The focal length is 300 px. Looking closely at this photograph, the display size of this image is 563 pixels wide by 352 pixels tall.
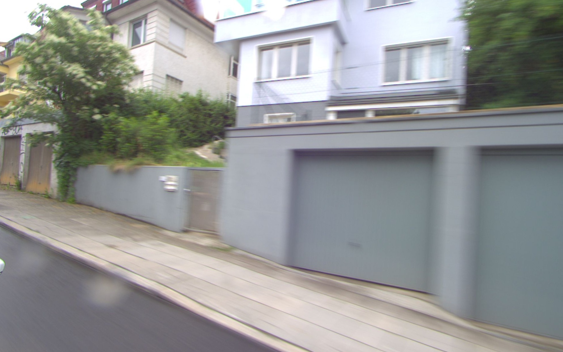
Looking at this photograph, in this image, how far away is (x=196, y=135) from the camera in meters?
14.4

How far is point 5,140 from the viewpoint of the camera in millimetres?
13345

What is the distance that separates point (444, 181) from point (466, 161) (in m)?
0.39

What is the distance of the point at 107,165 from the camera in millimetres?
8698

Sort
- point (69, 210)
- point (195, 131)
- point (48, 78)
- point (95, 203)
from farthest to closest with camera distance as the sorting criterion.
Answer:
point (195, 131)
point (48, 78)
point (95, 203)
point (69, 210)

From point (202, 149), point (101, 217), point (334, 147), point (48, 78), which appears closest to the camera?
point (334, 147)

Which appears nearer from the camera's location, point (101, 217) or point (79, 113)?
point (101, 217)

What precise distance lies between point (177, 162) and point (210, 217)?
13.1 ft

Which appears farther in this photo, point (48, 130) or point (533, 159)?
point (48, 130)

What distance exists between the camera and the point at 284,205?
5786mm

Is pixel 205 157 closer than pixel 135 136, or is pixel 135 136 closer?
pixel 135 136

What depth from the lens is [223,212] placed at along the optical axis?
6.55m

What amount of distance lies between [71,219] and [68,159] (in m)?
3.24

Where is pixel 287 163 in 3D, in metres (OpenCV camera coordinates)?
(0.12, -0.23, 5.80)

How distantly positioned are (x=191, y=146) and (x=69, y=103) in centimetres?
525

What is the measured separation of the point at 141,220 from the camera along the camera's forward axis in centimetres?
792

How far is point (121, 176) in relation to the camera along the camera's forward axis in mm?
8412

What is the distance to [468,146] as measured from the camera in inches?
169

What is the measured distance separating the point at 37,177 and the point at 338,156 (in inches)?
464

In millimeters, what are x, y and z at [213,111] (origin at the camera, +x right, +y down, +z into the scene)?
(-3486, -3203, 15732)

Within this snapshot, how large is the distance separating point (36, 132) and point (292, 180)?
10.7m

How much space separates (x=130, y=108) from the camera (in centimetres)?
1117

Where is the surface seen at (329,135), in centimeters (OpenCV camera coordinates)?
(87, -69, 539)
